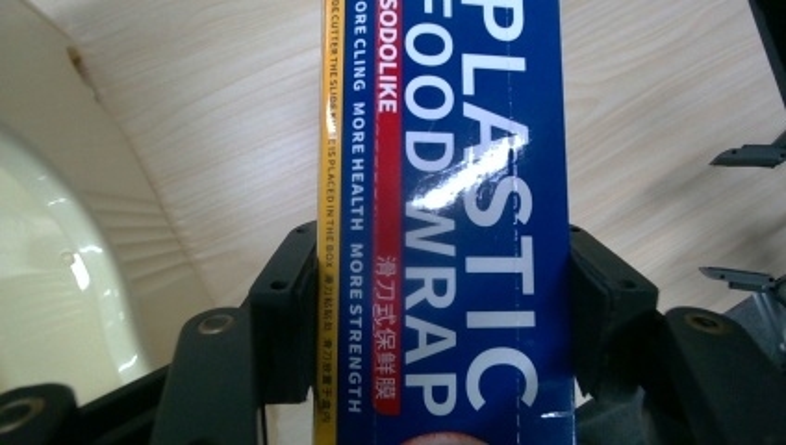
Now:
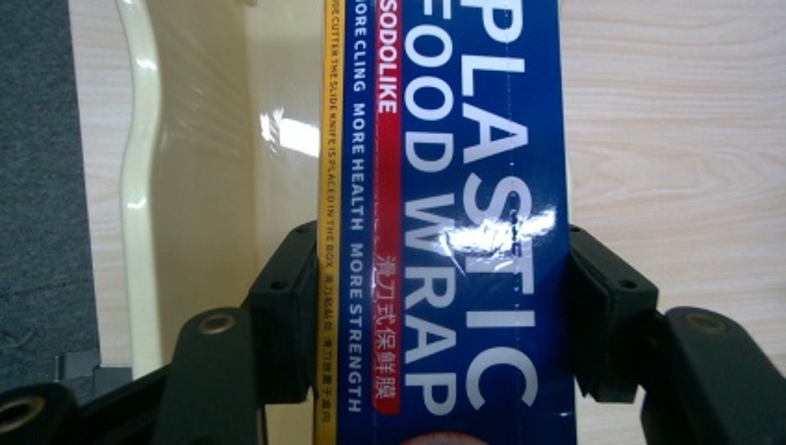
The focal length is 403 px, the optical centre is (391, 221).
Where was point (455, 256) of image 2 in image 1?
moved
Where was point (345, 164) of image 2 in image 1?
moved
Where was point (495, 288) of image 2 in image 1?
moved
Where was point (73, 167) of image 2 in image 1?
out of view
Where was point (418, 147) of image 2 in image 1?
moved
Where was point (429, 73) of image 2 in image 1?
moved
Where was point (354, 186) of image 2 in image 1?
moved
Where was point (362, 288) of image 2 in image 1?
moved
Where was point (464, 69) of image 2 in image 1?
moved
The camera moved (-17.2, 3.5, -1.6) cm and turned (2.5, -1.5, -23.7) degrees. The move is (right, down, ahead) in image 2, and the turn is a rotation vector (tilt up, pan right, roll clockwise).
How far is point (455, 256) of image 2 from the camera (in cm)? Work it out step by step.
In image 1: it moved, so can't triangulate
Estimated depth ≈ 8.7 cm
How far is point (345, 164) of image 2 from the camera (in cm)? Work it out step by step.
In image 1: it moved, so can't triangulate
Estimated depth ≈ 8.9 cm
